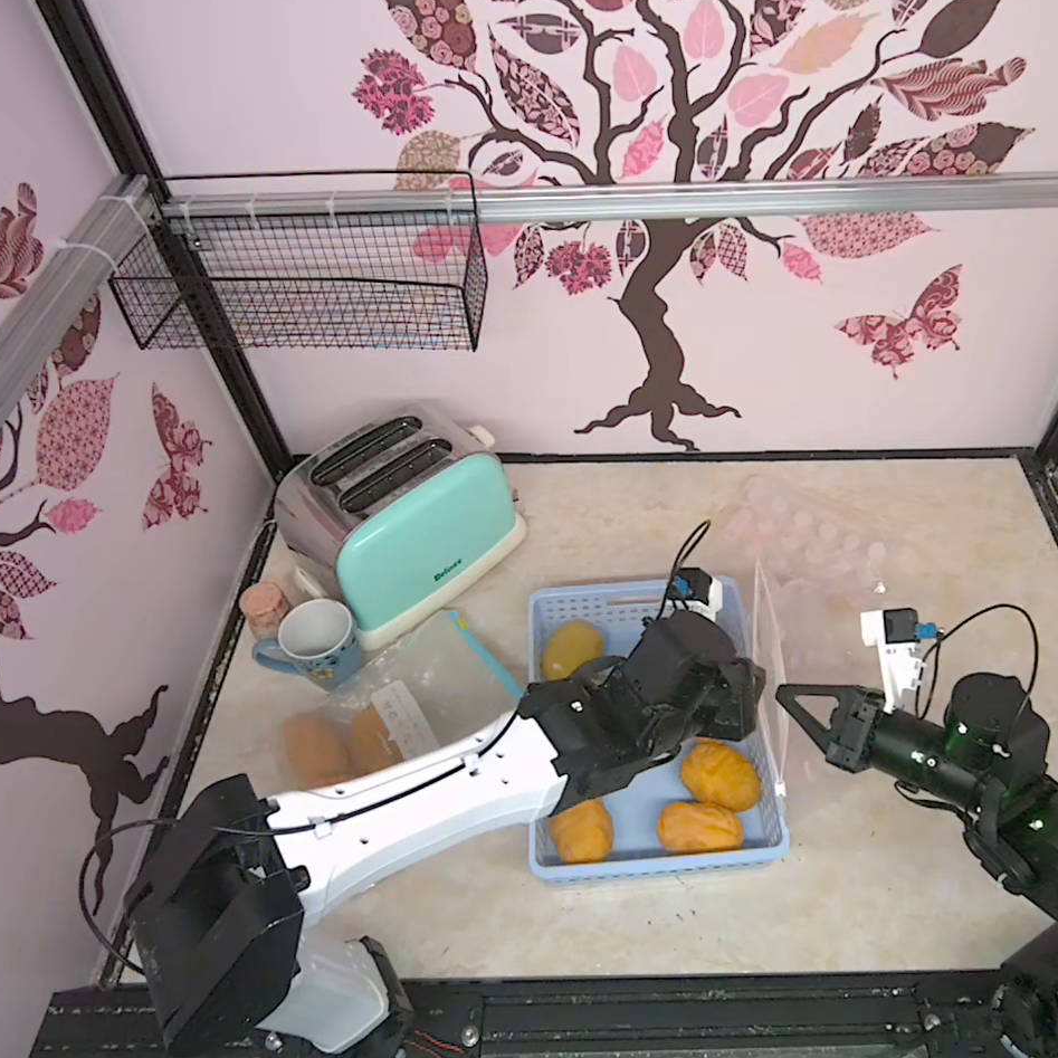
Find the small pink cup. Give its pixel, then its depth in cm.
(264, 604), 93.2 cm
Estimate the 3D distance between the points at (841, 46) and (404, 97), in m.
0.464
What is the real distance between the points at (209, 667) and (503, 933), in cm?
54.2
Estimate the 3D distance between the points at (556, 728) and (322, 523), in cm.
53.3
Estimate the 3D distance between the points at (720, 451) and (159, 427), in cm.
75.7
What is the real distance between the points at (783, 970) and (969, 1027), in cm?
17.0
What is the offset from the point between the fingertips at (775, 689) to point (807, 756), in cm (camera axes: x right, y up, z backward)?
2.4, -5.7, 2.4
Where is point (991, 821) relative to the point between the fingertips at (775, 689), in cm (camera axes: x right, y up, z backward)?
13.7, -7.1, 15.0
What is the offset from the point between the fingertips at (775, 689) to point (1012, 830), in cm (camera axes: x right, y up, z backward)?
15.6, -8.0, 14.4
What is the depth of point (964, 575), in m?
1.098
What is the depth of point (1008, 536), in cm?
114.0
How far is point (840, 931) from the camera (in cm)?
81.9
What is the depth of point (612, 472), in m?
1.230
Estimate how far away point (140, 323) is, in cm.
85.5
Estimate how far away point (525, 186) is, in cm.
94.7
